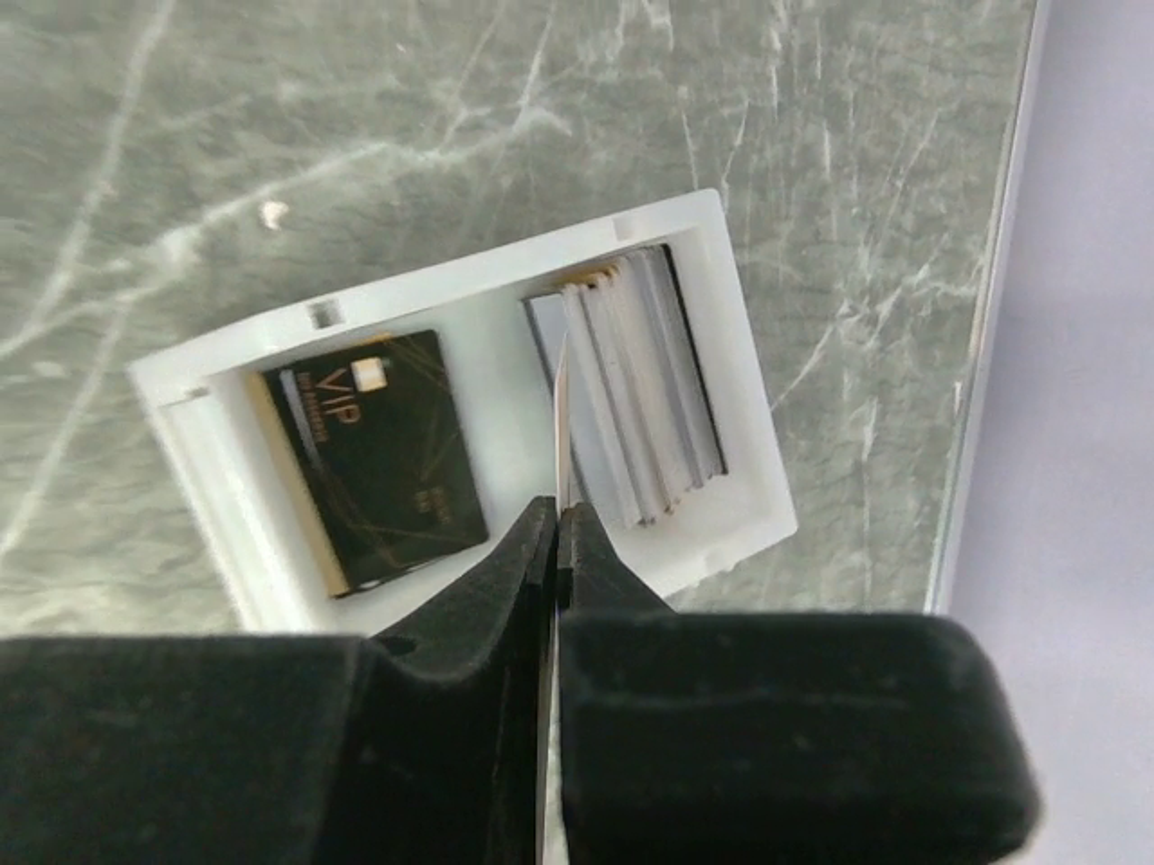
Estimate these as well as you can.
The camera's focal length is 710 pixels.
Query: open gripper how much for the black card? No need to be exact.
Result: Probably around 6 centimeters.
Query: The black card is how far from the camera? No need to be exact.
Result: Close to 26 centimeters.
